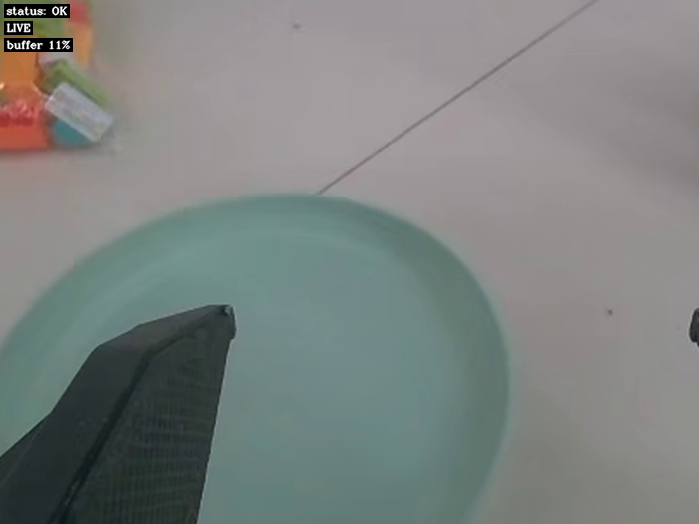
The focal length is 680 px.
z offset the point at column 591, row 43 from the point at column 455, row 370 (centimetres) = 17.0
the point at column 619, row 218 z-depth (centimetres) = 30.4
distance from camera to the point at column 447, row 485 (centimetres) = 21.5
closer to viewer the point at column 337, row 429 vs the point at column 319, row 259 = point at column 337, row 429
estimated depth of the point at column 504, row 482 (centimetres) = 21.6
